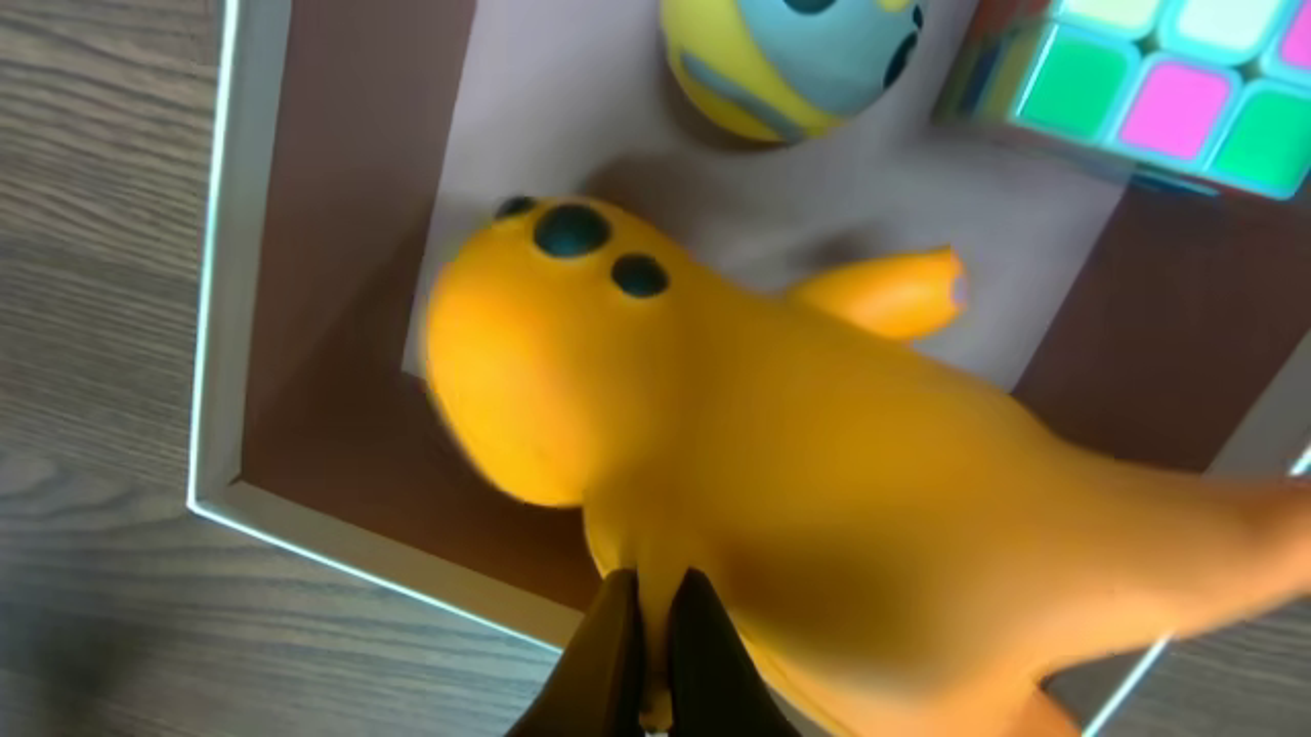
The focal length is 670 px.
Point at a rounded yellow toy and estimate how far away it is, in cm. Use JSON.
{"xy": [785, 64], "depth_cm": 13.5}
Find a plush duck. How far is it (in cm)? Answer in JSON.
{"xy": [939, 555], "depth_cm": 9.9}
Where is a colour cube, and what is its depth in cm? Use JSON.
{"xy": [1162, 82], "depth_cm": 12.1}
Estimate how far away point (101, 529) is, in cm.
27.2
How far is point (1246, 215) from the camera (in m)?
0.133
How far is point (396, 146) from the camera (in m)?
0.173
